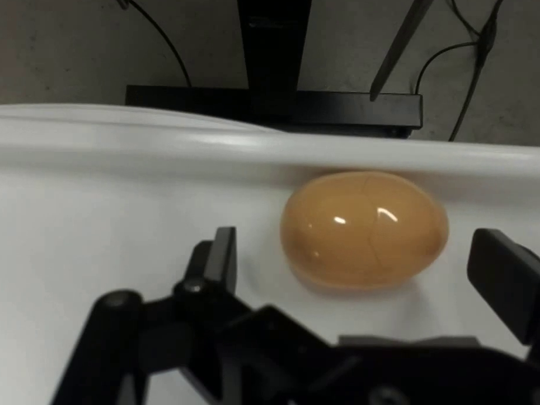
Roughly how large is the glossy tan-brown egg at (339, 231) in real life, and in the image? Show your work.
Physical size: about 6.8 cm
Opposite edges: (280, 231), (448, 231)
Apparent size = 448 - 280 = 168 px
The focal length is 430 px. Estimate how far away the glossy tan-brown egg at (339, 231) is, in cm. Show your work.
Distance from the camera = focal length * physical size / apparent size = 430 * 6.8 / 168 = 17.4 cm
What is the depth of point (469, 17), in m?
1.034
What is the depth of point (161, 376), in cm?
20.2
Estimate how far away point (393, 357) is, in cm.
9.2
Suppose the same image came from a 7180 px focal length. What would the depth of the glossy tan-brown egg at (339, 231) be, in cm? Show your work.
Distance from the camera = focal length * physical size / apparent size = 7180 * 6.8 / 168 = 290.6 cm
